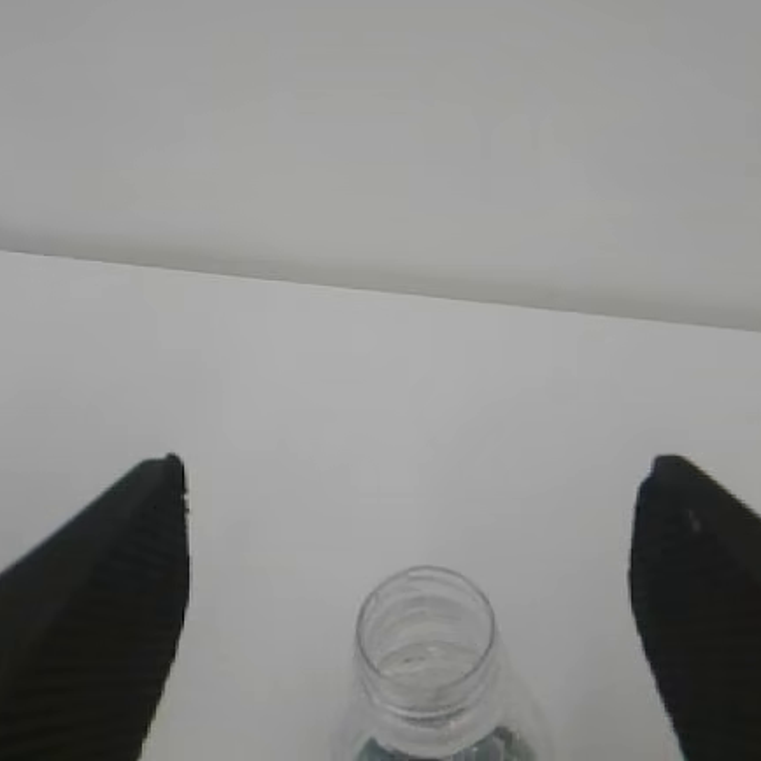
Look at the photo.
Up or down, and how much, to bring the fingers in line with the bottle in the wrist camera picture?

7.2 cm down.

Depth reading at the bottle?

17.7 cm.

To get my fingers lined up with the bottle, which way and how far do I move sideways?

0.7 cm right.

